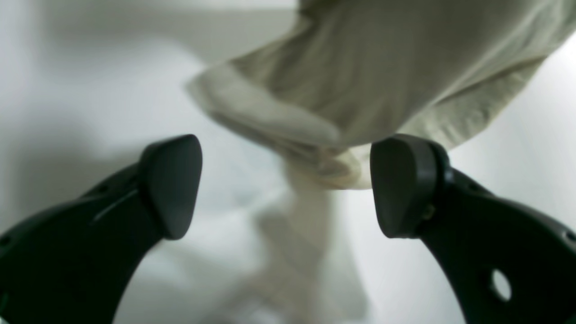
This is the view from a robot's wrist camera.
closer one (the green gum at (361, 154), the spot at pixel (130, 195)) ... not in this picture
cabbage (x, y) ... not in the image
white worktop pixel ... (68, 90)
